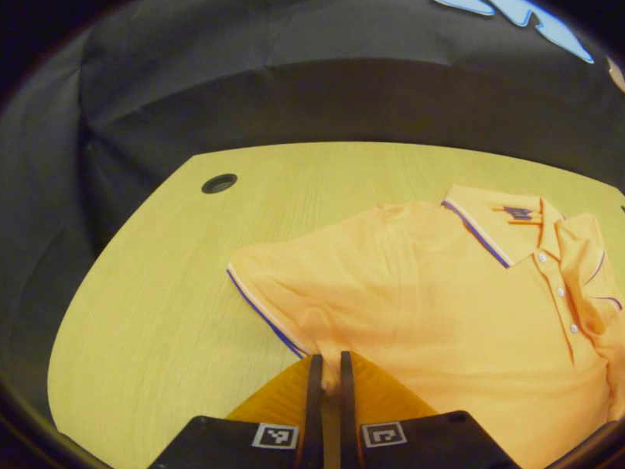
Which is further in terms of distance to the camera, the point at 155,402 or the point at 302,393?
the point at 155,402

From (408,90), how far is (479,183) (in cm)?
21.7

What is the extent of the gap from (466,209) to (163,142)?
2.015 feet

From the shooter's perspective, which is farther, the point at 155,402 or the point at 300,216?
the point at 300,216

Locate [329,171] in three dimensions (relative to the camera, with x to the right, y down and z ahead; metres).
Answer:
(0.024, -0.106, 0.353)

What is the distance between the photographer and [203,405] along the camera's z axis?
0.381 feet

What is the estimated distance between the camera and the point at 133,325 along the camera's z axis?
17.4 centimetres

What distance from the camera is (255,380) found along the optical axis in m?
0.133

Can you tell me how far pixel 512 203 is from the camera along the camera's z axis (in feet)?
0.810

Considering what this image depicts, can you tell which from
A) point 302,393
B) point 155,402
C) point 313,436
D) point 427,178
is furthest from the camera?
point 427,178

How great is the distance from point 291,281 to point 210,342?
3.33 inches

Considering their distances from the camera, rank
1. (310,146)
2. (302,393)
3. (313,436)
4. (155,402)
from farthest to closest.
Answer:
(310,146) > (155,402) > (302,393) > (313,436)

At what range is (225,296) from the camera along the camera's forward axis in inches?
7.68

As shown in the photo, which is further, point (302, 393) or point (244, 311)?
point (244, 311)

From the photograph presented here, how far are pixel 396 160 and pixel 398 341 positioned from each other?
322 millimetres

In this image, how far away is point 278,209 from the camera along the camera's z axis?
0.291 meters

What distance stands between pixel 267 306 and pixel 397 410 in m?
0.126

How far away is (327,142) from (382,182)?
186 mm

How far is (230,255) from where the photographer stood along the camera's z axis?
9.30 inches

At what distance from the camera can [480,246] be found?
208 mm

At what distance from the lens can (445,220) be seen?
0.788 ft

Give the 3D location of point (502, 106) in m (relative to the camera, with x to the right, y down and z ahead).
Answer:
(0.348, -0.285, 0.300)

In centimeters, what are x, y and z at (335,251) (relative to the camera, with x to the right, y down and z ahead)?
(2.0, 1.7, 21.5)
